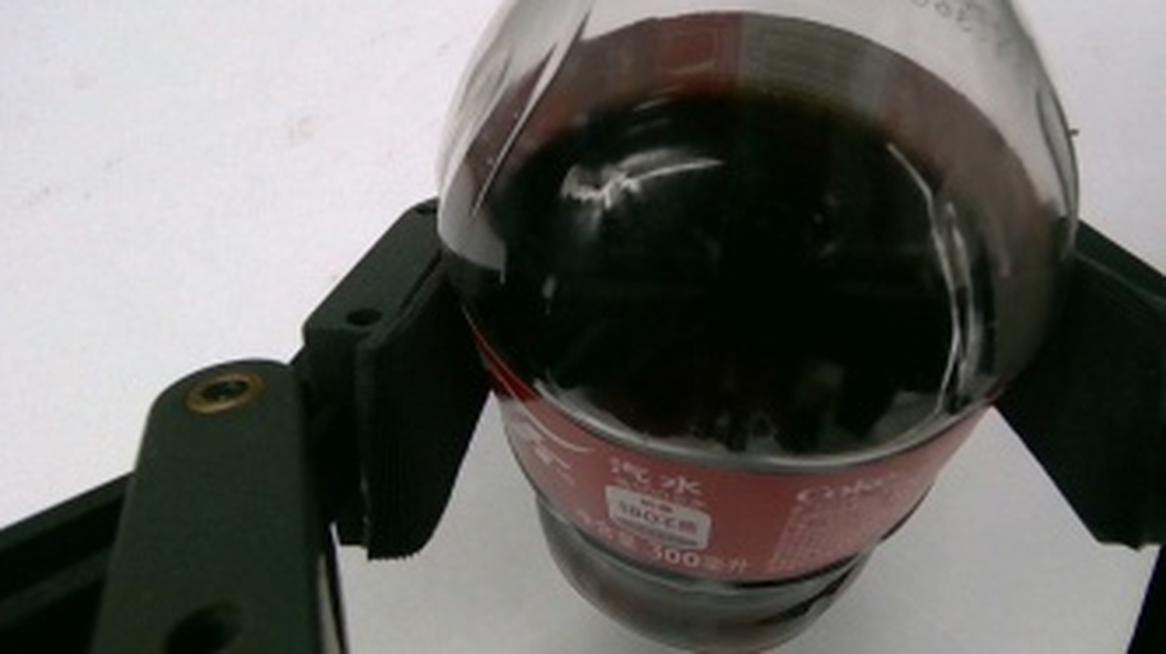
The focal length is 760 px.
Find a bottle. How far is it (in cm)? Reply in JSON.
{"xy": [754, 208], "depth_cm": 6.5}
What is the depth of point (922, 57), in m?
0.065
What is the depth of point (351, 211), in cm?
23.7
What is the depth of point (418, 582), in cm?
17.7
